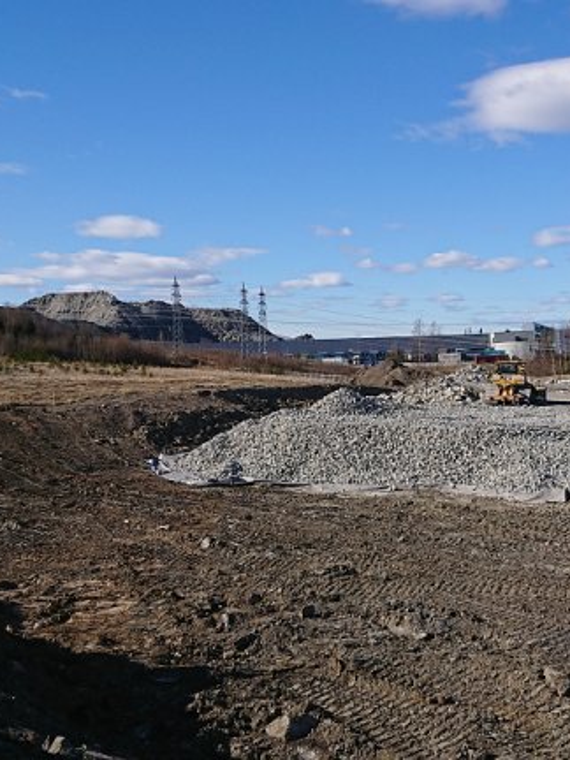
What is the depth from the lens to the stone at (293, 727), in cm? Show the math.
Edge pixels: (264, 727), (315, 726)
Real size across the line of sight ≈ 32.8 cm
Size in pixels = √((315 - 264)² + (727 - 726)²) = 51 px
Focal length ≈ 970 px
Distance = focal length · real size / size in pixels = 970 · 32.8 / 51 = 623.8 cm
